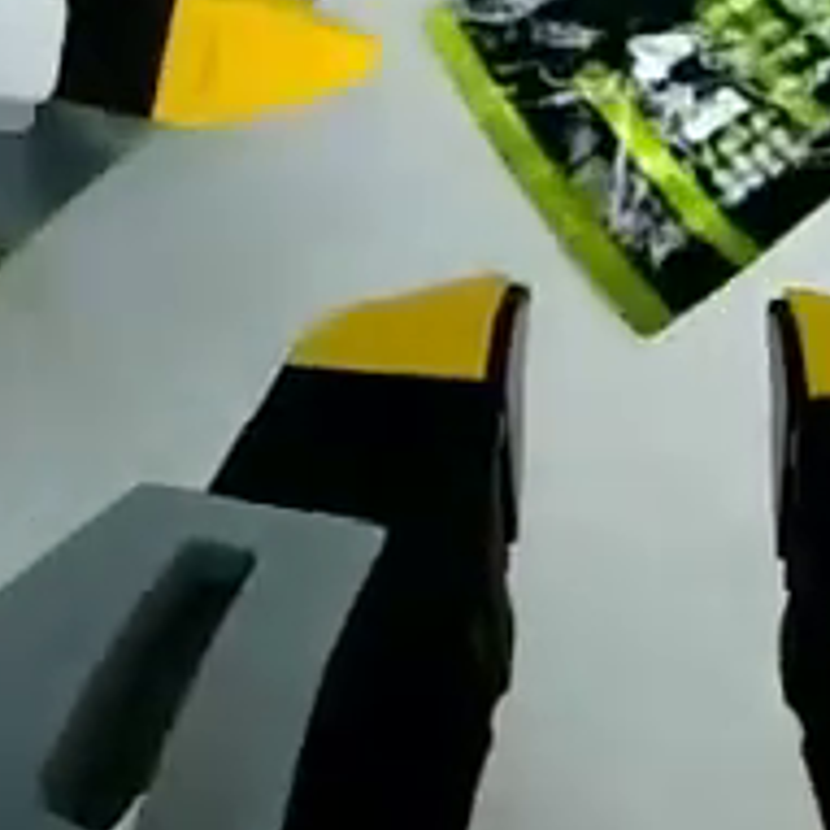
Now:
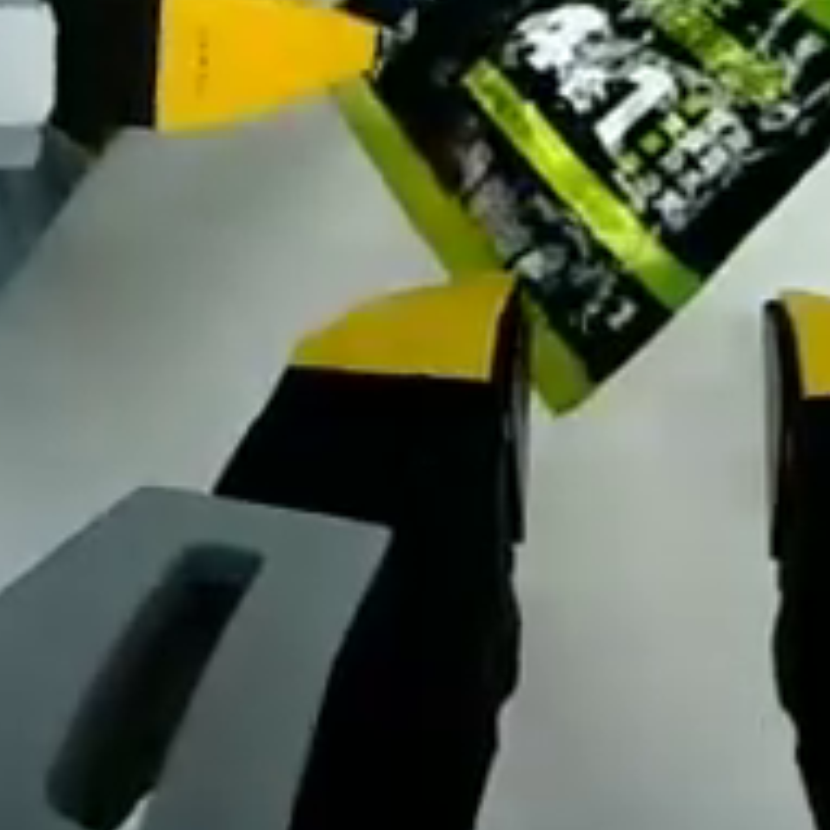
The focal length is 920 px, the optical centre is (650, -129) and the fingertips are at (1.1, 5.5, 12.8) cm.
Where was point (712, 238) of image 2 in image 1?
[770, 217]
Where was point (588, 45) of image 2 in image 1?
[682, 66]
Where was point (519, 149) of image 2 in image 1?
[620, 136]
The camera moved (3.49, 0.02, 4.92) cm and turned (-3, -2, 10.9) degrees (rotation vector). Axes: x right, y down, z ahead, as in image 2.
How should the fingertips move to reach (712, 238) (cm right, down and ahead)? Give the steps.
Match in image 1: (770, 217)
Lens distortion: too large to triangulate
Depth by eye ≈ 13.8 cm
Right of the camera ≈ 1.0 cm
Down from the camera ≈ 5.9 cm
Offset = (right, down, depth) - fingertips = (1.0, 5.9, 13.8) - (1.1, 5.5, 12.8) = (-0.1, 0.4, 1.0) cm
If I closed now, would that point be between the fingertips? maybe
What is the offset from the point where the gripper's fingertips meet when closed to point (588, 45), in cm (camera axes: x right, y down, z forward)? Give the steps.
Match in image 1: (682, 66)
Lens distortion: small
Corrected for the turn = (682, 66) rotated by (3, 2, -10.9) degrees = (745, 4)
Disparity in x = 745 - 588 = 157 px
Pixels from centre = 745 - 650 = 95 px
Depth = (focal length * move right - pixels from centre * move ahead) / disparity = (920 * 3.49 - 95 * 4.92) / 157 = (3210.8 - 467.4) / 157 = 2743.4 / 157 = 17.5 cm
Right of the camera = (x - centre x) * depth / focal length = (588 - 650) * 17.5 / 920 = -1.2 cm
Down from the camera = (y - centre y) * depth / focal length = (45 - (-129)) * 17.5 / 920 = 3.3 cm
Offset = (right, down, depth) - fingertips = (-1.2, 3.3, 17.5) - (1.1, 5.5, 12.8) = (-2.3, -2.2, 4.7) cm
If I closed now, would that point be between the fingertips? no
